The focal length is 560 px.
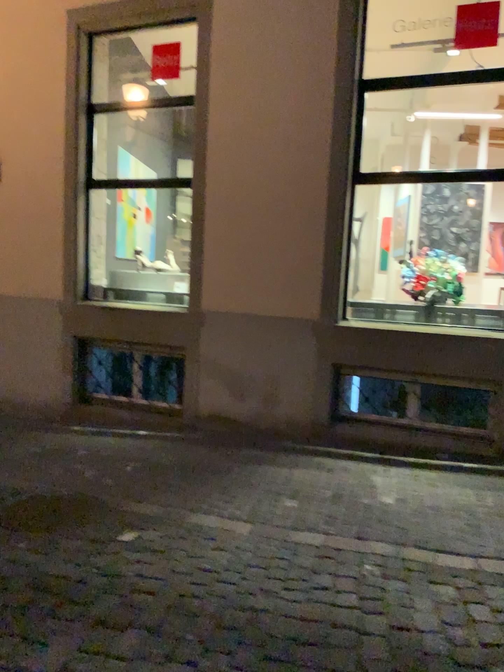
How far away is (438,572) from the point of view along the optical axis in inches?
116

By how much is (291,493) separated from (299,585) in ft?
4.20

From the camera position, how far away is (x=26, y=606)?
2604 millimetres

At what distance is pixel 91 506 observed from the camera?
3.93m

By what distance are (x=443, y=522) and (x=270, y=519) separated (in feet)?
3.63

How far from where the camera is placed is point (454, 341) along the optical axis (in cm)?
488

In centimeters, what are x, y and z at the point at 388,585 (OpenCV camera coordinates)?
(69, 130, 281)

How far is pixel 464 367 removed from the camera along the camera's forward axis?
4.91 meters

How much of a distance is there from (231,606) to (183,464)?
230cm

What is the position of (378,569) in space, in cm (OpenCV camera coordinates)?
(68, 129, 298)

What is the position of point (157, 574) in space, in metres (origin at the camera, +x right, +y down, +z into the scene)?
(-0.49, 1.28, 2.89)

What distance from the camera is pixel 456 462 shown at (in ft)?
15.4

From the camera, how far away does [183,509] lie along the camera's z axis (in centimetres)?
383

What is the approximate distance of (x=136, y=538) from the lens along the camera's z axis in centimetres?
337

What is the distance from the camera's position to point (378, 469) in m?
4.53
